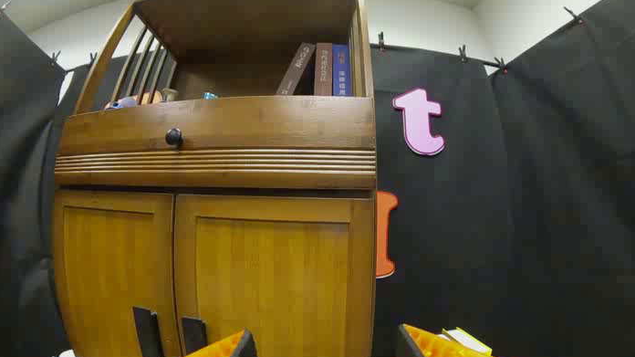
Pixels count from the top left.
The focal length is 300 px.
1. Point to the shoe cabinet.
<217, 261>
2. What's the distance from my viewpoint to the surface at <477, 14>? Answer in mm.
1882 mm
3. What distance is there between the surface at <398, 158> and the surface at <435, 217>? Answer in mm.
274 mm
